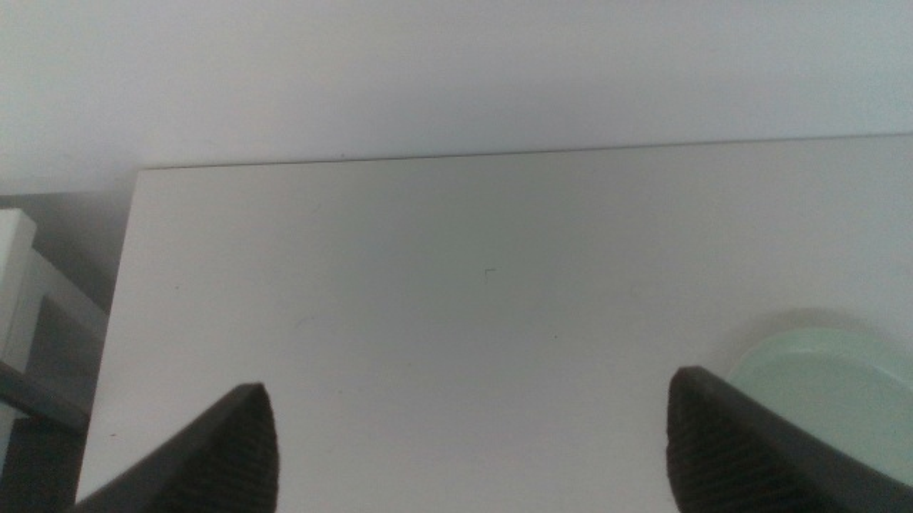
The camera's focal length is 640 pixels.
the green bowl located at column 835, row 399 side relative to gripper (left/right)	right
the green bowl located at column 835, row 399 forward separation from the jaw tips along the approach axis	28.6 centimetres
